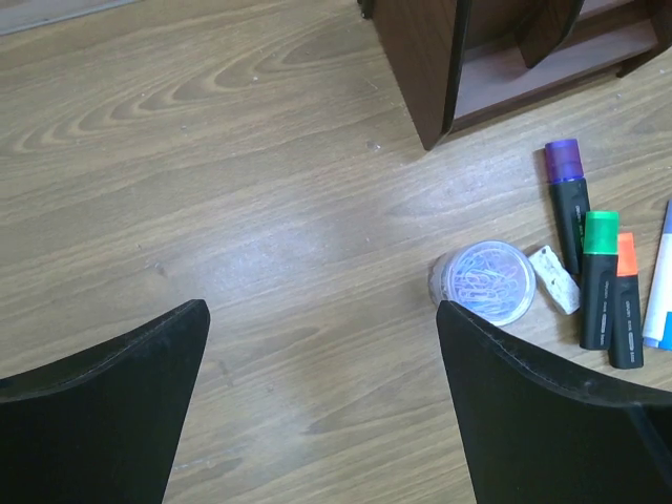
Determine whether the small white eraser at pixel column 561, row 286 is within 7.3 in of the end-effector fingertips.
no
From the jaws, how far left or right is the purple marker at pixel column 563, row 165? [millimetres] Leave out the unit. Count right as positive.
182
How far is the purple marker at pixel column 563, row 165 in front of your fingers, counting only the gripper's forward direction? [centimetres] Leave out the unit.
17.8
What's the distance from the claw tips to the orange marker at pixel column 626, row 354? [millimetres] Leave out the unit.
289
